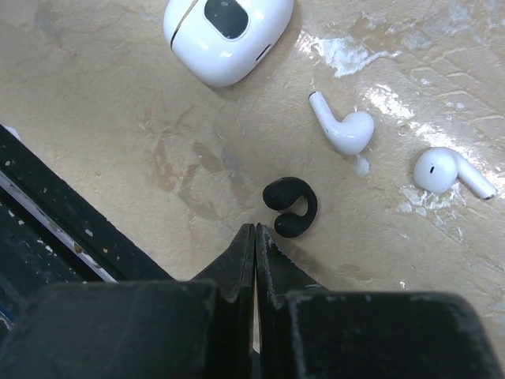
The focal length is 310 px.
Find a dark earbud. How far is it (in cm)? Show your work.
Pixel: (281, 193)
Edge pixels: (281, 178), (303, 232)
Apparent span = √((303 − 281)² + (232 − 178)²) = 58 px
Actual span ≈ 2.7 cm
Distance = focal length × actual span ÷ apparent span = 310 × 2.7 ÷ 58 = 14.4 cm
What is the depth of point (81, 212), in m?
0.184
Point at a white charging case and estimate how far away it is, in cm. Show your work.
Pixel: (219, 37)
Edge pixels: (169, 43), (274, 43)
Apparent span = 274 − 169 = 105 px
Actual span ≈ 4.5 cm
Distance = focal length × actual span ÷ apparent span = 310 × 4.5 ÷ 105 = 13.3 cm
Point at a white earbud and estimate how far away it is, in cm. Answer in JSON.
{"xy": [440, 165], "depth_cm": 11.6}
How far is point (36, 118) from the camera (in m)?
0.181
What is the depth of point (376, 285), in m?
0.141
